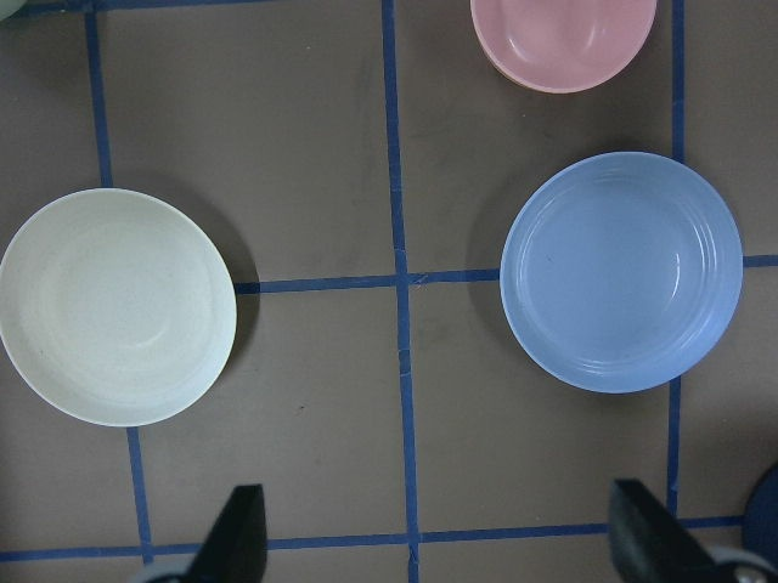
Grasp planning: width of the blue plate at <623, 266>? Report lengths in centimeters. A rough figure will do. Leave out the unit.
20
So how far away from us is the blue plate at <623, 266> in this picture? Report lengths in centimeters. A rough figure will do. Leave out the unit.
49
